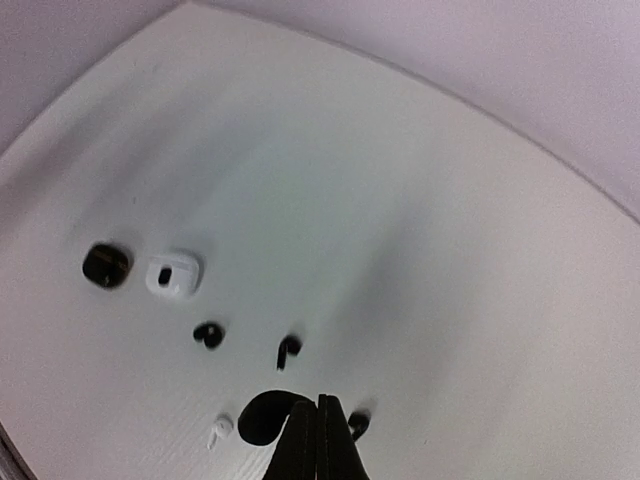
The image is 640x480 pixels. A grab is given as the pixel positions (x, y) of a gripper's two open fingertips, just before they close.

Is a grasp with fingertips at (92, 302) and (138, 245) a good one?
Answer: Yes

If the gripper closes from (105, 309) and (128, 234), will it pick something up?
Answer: Yes

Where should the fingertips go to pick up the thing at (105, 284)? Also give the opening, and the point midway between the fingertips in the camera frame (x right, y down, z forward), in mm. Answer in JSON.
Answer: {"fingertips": [[92, 294], [123, 242]], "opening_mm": 66, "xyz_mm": [-220, 30, 324]}

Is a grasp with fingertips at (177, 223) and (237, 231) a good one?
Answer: No

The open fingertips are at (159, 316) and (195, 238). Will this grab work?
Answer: Yes

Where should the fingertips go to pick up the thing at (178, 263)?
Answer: [[146, 255], [206, 297]]

